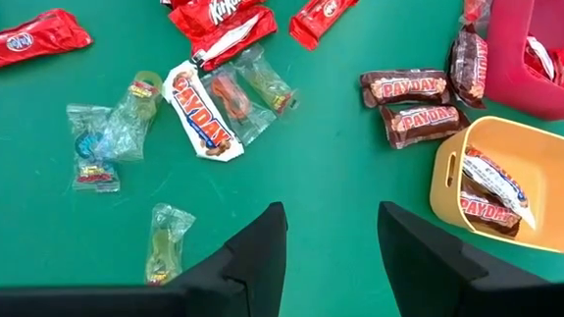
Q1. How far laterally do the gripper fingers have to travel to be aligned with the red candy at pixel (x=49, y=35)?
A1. 22.2 centimeters to the left

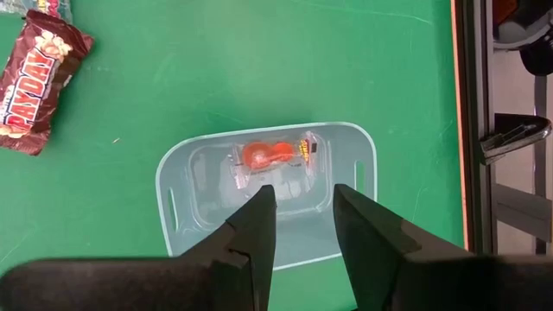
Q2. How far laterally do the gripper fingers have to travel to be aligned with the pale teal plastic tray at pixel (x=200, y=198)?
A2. 7.4 centimeters to the left

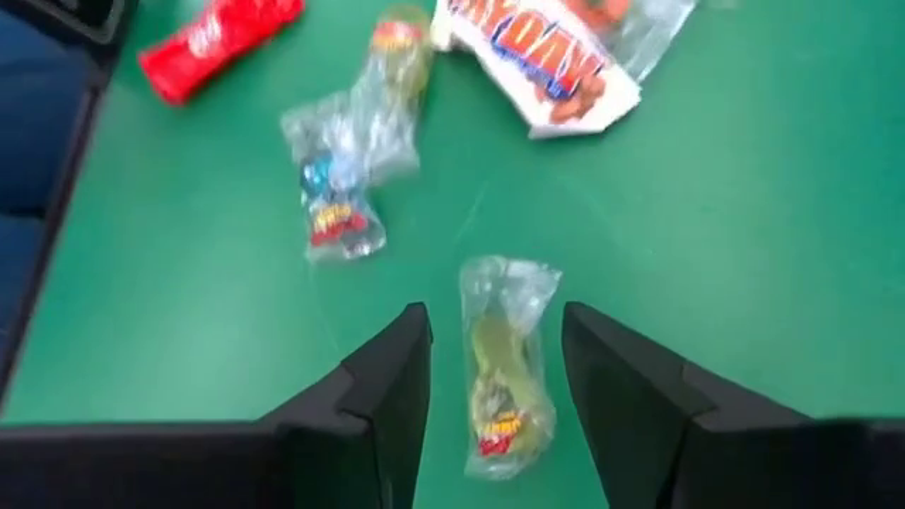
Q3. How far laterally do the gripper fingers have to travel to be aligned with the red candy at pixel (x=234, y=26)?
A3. 11.6 centimeters to the left

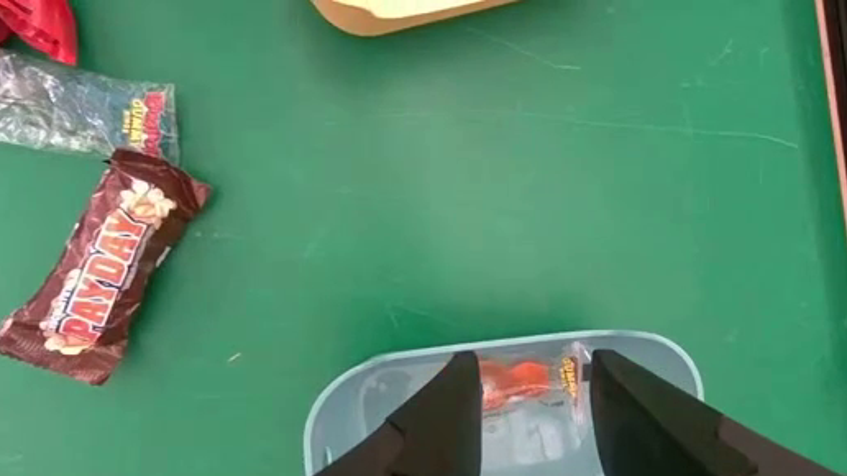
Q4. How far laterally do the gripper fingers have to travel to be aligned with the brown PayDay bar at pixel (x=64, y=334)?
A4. 17.5 centimeters to the left

